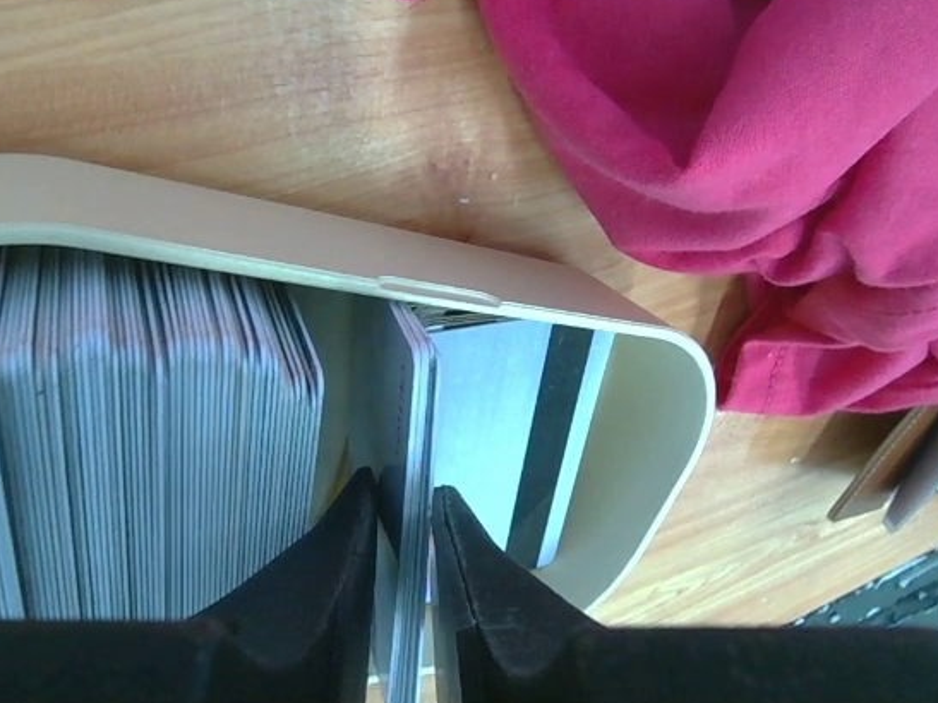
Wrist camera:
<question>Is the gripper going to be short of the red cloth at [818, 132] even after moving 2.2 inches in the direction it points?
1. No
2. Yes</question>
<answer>1</answer>
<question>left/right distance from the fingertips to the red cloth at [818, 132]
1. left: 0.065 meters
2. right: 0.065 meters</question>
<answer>2</answer>
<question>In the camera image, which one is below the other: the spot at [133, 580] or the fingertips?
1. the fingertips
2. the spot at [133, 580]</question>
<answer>2</answer>
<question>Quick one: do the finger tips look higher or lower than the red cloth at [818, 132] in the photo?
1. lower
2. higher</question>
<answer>1</answer>
